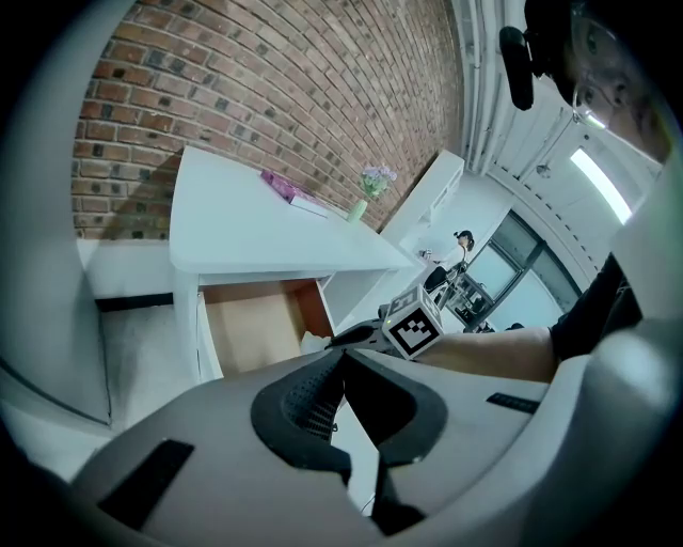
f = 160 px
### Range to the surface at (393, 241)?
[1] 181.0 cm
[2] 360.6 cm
1

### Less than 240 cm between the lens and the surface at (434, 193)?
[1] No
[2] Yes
2

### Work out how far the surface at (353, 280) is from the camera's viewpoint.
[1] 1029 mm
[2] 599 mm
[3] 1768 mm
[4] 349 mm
1

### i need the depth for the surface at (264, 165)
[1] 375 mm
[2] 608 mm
2

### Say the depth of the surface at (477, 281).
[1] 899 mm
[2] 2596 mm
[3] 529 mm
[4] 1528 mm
2

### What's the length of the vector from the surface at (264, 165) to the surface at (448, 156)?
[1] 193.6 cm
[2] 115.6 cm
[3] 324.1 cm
1

